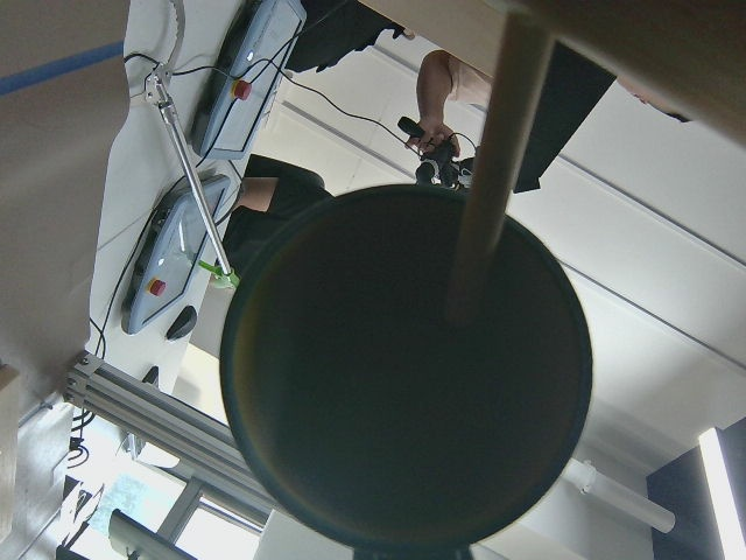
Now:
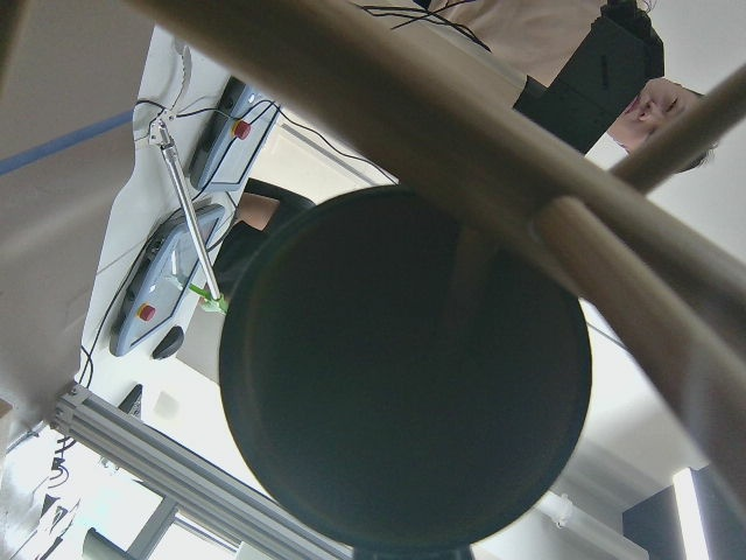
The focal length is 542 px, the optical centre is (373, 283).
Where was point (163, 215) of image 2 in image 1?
[167, 184]
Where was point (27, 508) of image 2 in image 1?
[47, 486]
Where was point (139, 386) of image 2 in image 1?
[155, 368]
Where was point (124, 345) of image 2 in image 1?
[136, 322]
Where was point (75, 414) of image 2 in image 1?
[88, 384]
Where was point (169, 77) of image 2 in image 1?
[162, 28]
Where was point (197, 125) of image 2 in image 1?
[195, 85]
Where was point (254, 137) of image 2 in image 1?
[256, 98]
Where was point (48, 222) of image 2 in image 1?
[40, 165]
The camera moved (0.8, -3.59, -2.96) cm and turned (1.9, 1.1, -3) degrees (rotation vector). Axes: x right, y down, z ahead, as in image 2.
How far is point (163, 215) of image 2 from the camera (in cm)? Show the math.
Same point in image 1: (167, 184)
Lens distortion: small
With the camera's turn undone = (167, 184) rotated by (-1.9, -1.1, 3) degrees = (161, 191)
Parallax in y = 191 - 215 = -24 px
Pixels from centre = 191 - 283 = -92 px
Depth = (focal length * move down - pixels from centre * move ahead) / parallax = (542 * (-3.59) - (-92) * (-2.96)) / (-24) = (-1945.78 - 272.32) / (-24) = -2218.1 / (-24) = 92.4 cm
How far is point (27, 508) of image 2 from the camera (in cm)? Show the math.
Same point in image 1: (47, 486)
Lens distortion: small
With the camera's turn undone = (47, 486) rotated by (-1.9, -1.1, 3) degrees = (17, 491)
Parallax in y = 491 - 508 = -17 px
Pixels from centre = 491 - 283 = 208 px
Depth = (focal length * move down - pixels from centre * move ahead) / parallax = (542 * (-3.59) - 208 * (-2.96)) / (-17) = (-1945.78 - (-615.68)) / (-17) = -1330.1 / (-17) = 78.2 cm
